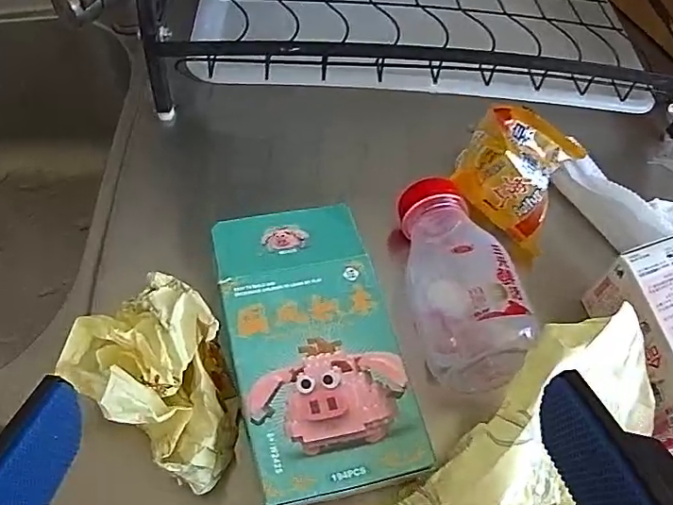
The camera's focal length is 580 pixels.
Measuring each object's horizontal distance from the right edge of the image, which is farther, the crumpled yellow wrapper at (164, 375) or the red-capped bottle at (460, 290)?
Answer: the crumpled yellow wrapper
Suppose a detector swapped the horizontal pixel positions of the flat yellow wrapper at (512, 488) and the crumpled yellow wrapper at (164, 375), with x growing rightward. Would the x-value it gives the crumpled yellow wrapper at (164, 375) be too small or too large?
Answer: too large
